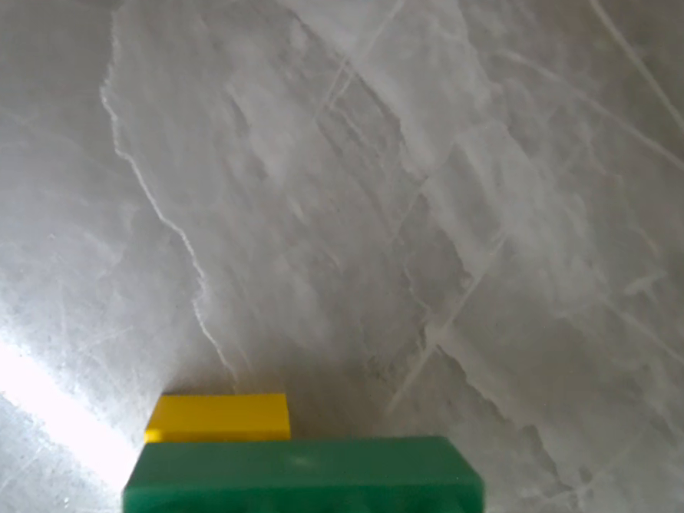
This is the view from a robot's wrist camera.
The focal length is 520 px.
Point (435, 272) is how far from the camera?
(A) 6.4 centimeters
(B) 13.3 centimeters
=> B
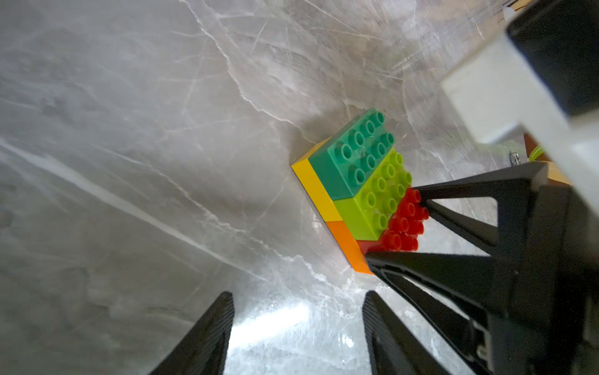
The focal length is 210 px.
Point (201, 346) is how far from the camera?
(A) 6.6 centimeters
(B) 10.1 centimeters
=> A
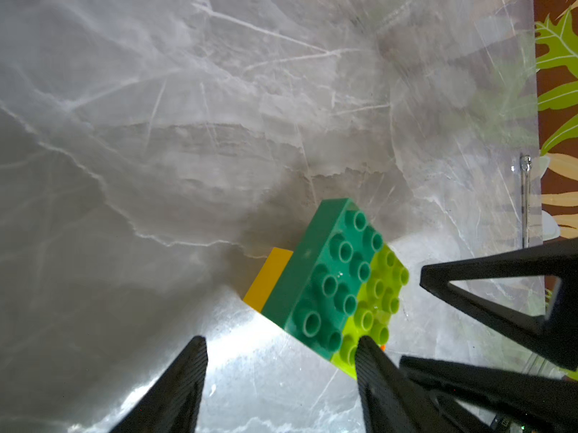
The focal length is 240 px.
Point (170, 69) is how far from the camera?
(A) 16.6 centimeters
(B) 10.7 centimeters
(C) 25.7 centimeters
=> B
